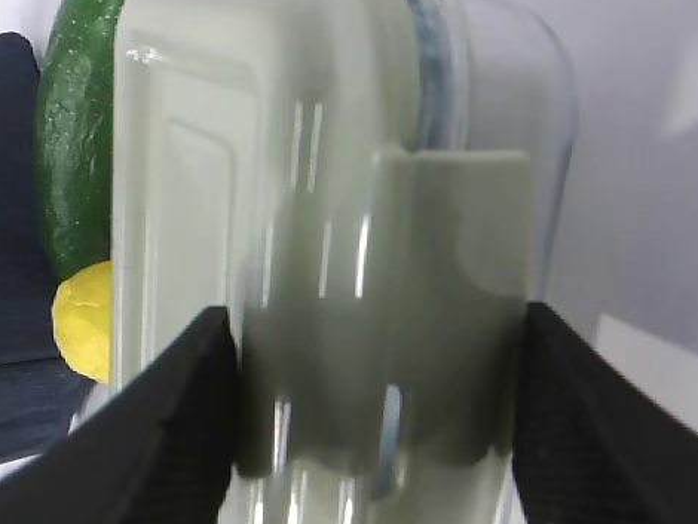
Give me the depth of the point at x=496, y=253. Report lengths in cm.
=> approximately 9.7 centimetres
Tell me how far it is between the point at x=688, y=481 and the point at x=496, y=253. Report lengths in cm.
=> approximately 3.6 centimetres
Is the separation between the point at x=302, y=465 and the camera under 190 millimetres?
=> yes
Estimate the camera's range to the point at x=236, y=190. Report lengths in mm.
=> approximately 111 millimetres
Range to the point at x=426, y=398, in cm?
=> approximately 10.2 centimetres
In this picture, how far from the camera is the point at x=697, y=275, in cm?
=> approximately 11.4 centimetres
